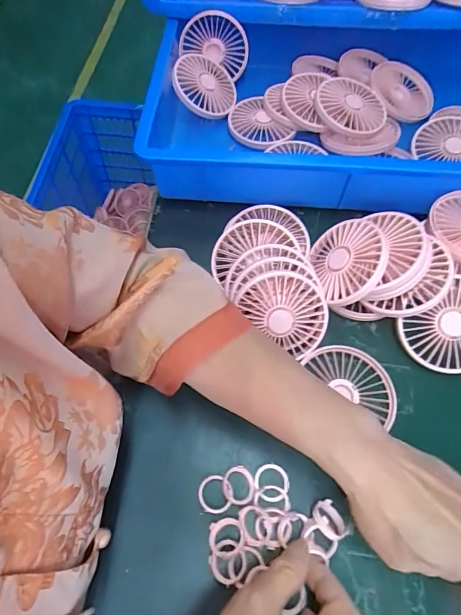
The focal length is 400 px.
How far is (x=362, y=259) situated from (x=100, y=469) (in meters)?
0.273

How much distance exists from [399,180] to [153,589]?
16.22 inches

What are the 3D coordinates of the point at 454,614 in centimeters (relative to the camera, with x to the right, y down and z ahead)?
(15.9, 21.9, 31.0)

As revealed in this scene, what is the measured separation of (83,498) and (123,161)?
103.1 cm

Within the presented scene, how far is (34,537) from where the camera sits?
198mm

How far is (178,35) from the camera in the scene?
481 mm

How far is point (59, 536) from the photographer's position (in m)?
0.210

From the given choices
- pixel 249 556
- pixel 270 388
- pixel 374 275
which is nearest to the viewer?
pixel 270 388

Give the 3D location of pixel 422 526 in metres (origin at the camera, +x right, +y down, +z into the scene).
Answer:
(0.117, 0.133, 0.260)

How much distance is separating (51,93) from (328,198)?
1.598m

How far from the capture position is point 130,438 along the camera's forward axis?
0.354 meters

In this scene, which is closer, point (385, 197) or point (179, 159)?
point (179, 159)

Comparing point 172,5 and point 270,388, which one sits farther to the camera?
point 172,5

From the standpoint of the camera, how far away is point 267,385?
277 millimetres

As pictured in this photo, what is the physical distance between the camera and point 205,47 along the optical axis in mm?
488

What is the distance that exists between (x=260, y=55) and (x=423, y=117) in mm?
226

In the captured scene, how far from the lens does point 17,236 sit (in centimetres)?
19.6

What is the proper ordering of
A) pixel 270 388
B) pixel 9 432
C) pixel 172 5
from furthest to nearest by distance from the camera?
pixel 172 5, pixel 270 388, pixel 9 432

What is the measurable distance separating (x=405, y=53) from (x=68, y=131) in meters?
0.850

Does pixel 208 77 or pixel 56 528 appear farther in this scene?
pixel 208 77

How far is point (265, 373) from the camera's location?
27.8 cm

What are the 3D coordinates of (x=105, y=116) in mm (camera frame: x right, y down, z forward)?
(-314, -481, 967)

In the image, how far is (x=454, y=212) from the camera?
404 mm
